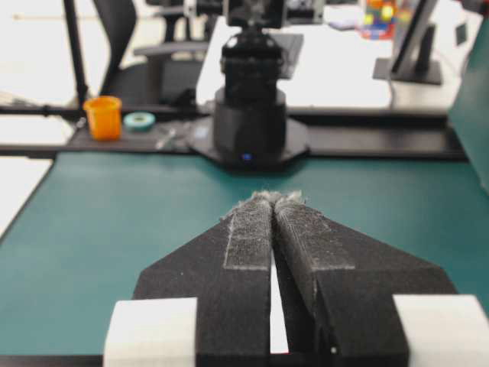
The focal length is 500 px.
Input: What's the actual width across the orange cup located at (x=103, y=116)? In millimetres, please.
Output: I'd estimate 55 millimetres.
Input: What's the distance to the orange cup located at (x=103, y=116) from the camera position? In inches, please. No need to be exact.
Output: 33 inches from the camera.
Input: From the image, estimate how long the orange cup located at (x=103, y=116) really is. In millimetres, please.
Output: 83 millimetres.
